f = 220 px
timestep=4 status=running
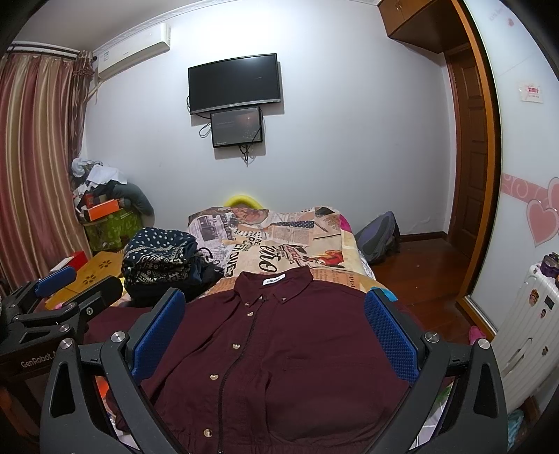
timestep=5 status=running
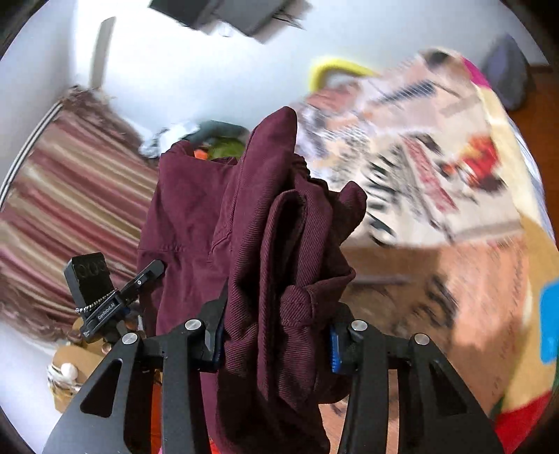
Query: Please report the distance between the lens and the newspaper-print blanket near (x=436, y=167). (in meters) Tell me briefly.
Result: I'd estimate 0.33 m.
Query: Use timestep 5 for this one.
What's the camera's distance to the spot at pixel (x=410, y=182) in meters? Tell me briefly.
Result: I'd say 0.33 m.
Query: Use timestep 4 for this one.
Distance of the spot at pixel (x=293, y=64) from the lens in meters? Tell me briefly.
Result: Maybe 1.33 m.
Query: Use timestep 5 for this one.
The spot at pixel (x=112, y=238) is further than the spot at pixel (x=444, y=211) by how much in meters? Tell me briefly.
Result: I'd say 1.19 m.
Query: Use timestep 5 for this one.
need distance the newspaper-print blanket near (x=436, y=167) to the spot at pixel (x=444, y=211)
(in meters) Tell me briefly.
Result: Around 0.15 m.
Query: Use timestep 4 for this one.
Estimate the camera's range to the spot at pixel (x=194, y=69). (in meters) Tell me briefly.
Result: It's roughly 1.29 m from the lens.
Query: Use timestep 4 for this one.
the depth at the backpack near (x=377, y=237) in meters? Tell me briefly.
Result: It's 1.53 m away.
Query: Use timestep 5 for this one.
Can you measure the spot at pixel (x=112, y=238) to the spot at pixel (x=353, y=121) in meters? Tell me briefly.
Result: Estimated: 1.86 m.
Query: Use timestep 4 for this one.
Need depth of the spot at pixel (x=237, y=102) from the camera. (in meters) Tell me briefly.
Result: Depth: 1.41 m.
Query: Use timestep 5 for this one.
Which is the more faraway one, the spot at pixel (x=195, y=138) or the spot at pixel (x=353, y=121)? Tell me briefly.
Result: The spot at pixel (x=195, y=138) is further away.
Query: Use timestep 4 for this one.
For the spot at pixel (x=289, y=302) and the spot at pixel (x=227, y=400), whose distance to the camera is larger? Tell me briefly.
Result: The spot at pixel (x=289, y=302) lies farther out.
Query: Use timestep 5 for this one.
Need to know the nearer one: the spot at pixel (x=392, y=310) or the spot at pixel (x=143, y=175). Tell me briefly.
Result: the spot at pixel (x=392, y=310)
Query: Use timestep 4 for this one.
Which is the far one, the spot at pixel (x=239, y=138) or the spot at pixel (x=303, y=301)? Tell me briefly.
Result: The spot at pixel (x=239, y=138) is more distant.
